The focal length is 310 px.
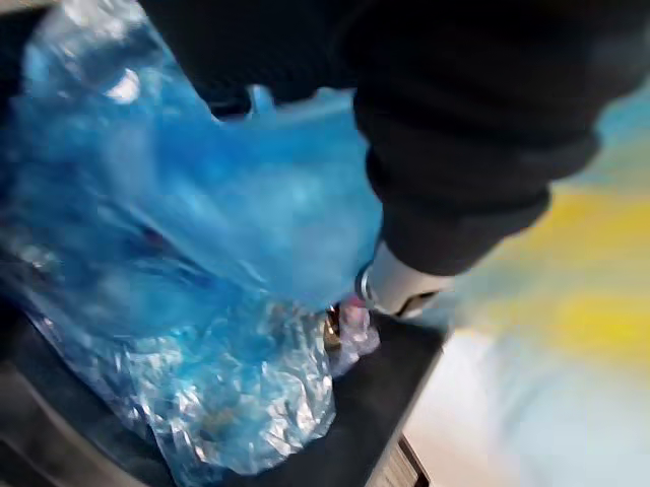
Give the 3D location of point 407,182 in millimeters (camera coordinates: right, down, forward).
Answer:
(17, -16, 70)

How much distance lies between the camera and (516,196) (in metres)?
0.07

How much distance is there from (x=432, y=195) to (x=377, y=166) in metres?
0.01

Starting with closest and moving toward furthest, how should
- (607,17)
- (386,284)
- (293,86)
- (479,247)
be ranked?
(607,17), (293,86), (479,247), (386,284)

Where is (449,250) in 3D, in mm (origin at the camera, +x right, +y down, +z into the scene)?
(34, 0, 90)

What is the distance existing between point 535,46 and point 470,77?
0.01 metres

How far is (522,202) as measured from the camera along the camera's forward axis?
2.76 inches

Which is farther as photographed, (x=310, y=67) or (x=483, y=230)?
(x=483, y=230)

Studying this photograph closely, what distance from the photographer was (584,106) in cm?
5.0

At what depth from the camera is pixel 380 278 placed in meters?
0.12

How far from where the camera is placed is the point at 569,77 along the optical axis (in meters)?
0.04

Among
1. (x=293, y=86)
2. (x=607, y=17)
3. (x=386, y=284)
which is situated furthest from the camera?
(x=386, y=284)

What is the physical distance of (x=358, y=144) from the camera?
0.13 metres

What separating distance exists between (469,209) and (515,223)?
16mm

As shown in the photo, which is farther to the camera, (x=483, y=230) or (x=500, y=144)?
(x=483, y=230)

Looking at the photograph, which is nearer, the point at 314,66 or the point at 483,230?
the point at 314,66

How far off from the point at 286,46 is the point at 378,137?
2.4 centimetres

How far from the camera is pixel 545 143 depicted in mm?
54

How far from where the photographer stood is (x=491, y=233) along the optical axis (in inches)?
3.18

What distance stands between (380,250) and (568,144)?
0.07 m

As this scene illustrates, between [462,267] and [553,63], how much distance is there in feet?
0.22

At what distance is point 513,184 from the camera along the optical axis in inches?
2.45

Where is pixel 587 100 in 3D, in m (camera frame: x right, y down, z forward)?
(0.041, -0.025, 0.050)
